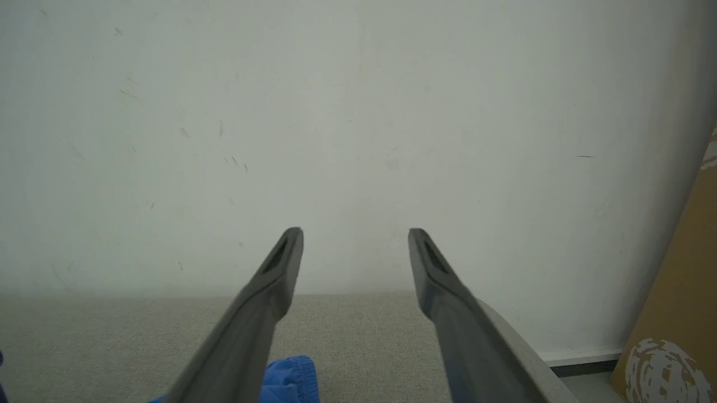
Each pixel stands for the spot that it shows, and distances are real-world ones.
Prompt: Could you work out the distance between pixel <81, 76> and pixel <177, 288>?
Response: 0.409 m

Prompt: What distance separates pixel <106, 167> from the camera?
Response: 0.467 m

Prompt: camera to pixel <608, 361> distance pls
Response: 0.681 m

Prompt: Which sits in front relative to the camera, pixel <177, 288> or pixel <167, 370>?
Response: pixel <167, 370>

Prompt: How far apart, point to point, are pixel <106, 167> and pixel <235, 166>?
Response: 0.223 m

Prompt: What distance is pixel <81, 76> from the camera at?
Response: 0.420 m

